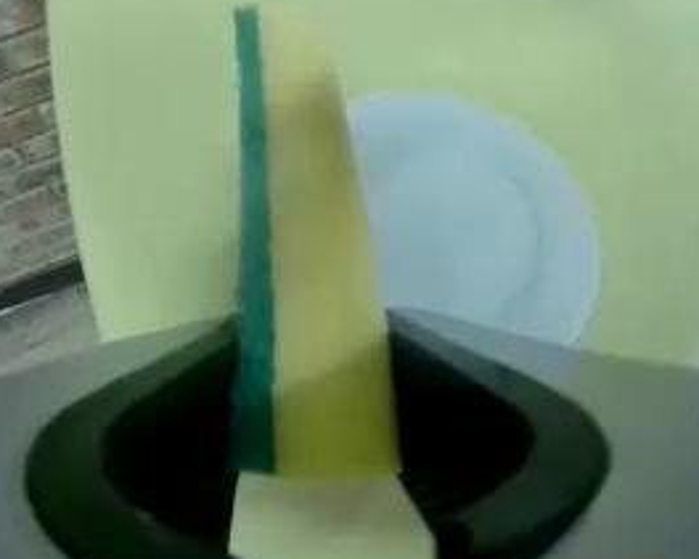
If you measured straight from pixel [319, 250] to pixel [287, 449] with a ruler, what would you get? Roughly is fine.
about 0.05 metres
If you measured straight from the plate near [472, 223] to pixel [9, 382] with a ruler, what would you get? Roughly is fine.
about 0.17 metres
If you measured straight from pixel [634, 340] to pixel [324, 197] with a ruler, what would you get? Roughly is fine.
about 0.16 metres
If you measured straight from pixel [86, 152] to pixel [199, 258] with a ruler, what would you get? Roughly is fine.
about 0.09 metres
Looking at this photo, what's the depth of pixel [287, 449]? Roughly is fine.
about 0.11 metres
